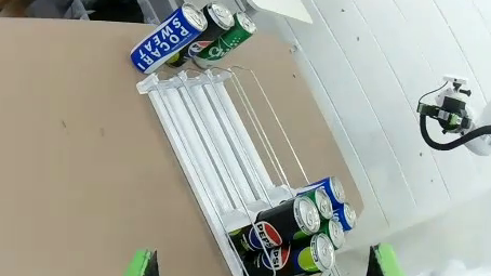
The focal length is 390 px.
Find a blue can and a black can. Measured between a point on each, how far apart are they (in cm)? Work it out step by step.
Blue can: pixel (187, 22), depth ≈ 55.3 cm
Black can: pixel (221, 21), depth ≈ 61.9 cm
Gap in the image plane ≈ 5.6 cm
Depth gap = 61.9 - 55.3 = 6.6 cm
Distance = sqrt(gap in the image plane^2 + depth gap^2) = sqrt(5.6^2 + 6.6^2) = 8.7 cm
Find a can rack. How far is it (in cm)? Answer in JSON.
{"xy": [223, 167], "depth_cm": 66.9}
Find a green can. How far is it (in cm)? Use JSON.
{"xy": [242, 31], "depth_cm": 68.6}
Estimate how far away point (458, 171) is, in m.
1.704
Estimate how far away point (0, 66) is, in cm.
43.5
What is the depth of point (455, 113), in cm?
85.1
